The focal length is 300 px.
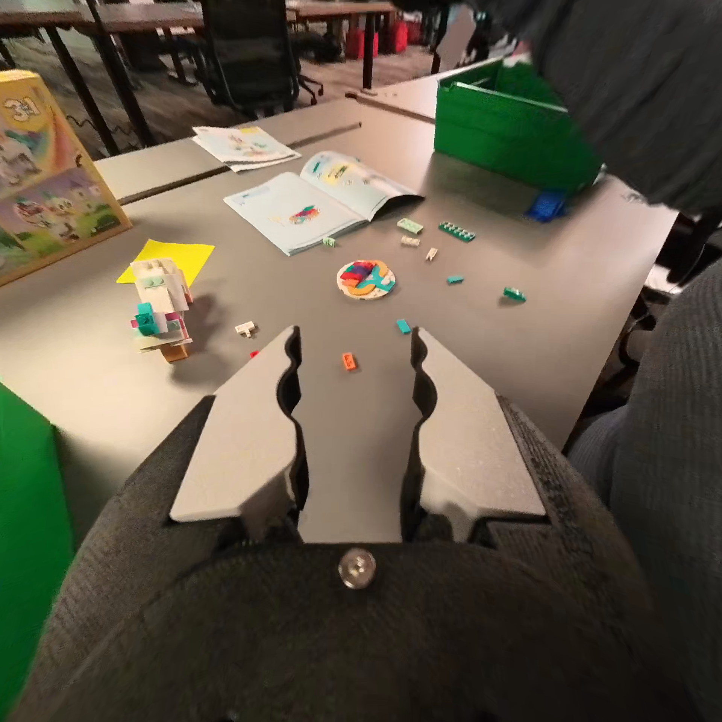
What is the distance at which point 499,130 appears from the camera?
18.81 inches

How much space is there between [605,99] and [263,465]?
13.77 inches

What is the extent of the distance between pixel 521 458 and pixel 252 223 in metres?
0.421

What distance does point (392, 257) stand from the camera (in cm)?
36.5

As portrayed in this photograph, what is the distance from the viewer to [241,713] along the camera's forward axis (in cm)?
3.7

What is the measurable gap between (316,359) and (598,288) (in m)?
0.326

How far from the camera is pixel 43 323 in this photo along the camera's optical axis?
0.281 meters

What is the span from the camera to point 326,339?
28.2cm

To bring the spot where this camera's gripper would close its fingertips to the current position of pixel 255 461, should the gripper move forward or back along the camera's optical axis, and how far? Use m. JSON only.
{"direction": "back", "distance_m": 0.080}

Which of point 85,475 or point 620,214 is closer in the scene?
point 85,475

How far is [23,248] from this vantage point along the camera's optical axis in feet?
1.007

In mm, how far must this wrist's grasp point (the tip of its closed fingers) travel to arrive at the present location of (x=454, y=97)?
554

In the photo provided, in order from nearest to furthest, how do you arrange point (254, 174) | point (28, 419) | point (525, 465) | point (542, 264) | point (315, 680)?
point (315, 680) < point (525, 465) < point (28, 419) < point (542, 264) < point (254, 174)

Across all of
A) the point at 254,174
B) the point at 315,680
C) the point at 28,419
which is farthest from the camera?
the point at 254,174

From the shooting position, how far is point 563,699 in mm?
38

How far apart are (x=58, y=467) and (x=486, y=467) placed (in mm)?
271

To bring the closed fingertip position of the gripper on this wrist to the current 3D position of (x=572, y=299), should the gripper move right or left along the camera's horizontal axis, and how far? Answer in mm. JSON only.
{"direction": "right", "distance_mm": 229}

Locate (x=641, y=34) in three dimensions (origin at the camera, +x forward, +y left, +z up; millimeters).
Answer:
(207, -192, 223)

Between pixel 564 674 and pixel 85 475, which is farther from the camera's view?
pixel 85 475

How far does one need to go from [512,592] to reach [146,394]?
0.273 metres

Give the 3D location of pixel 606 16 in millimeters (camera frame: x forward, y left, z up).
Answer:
(210, -170, 239)

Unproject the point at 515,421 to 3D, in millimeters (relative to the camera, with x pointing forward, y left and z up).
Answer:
(84, -43, -17)

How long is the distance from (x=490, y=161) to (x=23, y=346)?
663 mm

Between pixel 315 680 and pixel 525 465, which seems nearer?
pixel 315 680

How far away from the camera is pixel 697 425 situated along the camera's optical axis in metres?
0.131

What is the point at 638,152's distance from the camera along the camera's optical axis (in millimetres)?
247

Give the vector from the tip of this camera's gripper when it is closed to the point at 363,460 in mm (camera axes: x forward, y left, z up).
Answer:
(62, -1, -86)
